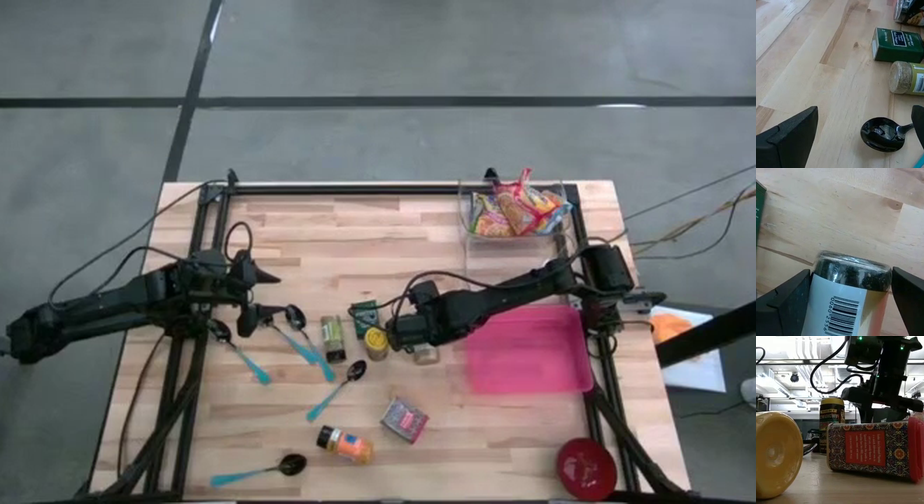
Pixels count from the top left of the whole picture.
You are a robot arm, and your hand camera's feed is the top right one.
the black spoon at x=883, y=133 depth (from camera)	15.6 centimeters
nearer item, point x=759, y=89 vs point x=866, y=31	point x=759, y=89
lens-to-point x=861, y=68 distance	24.8 centimeters
range point x=765, y=18 to the black spoon at x=883, y=133	32.1 centimeters
camera-to-point x=765, y=18 distance	32.4 centimeters
3D dist point x=861, y=68 to point x=866, y=31	10.9 centimeters
point x=825, y=63 camera range	25.1 centimeters
